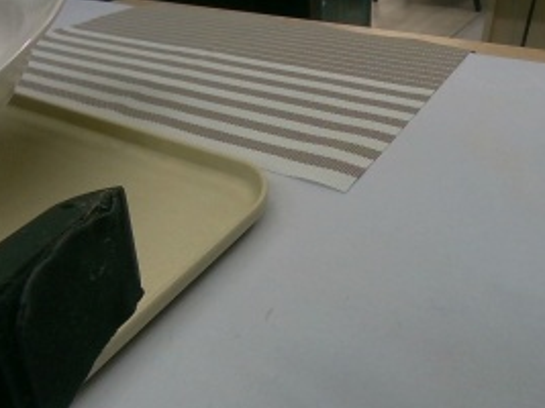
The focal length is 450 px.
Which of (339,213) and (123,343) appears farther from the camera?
(339,213)

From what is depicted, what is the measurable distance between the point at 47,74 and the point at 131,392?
361mm

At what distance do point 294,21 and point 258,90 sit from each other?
0.671 feet

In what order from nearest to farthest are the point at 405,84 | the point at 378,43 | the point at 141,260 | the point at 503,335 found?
1. the point at 503,335
2. the point at 141,260
3. the point at 405,84
4. the point at 378,43

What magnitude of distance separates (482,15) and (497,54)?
2794 millimetres

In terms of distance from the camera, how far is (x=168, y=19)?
0.563 m

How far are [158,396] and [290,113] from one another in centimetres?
22.0

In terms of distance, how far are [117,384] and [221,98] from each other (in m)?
0.241

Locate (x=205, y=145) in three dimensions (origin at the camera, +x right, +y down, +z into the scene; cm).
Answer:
(-4.3, -3.8, 29.8)

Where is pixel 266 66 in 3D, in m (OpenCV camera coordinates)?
(-0.004, -0.124, 0.406)

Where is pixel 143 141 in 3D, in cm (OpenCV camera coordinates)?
(-8.0, -3.9, 29.2)

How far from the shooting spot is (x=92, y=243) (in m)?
0.078

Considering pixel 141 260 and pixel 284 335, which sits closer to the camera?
pixel 284 335

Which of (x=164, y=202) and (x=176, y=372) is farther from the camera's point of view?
(x=164, y=202)

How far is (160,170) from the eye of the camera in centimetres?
27.2

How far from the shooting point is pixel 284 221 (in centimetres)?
22.8

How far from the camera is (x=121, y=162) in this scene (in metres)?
0.284

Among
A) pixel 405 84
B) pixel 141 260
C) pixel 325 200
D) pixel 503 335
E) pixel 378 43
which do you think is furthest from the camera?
pixel 378 43

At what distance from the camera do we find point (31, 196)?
0.868ft

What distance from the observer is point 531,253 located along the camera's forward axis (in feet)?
0.613

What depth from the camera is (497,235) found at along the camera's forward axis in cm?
19.9

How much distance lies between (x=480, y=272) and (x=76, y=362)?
16.3 cm

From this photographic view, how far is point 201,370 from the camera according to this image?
165 millimetres
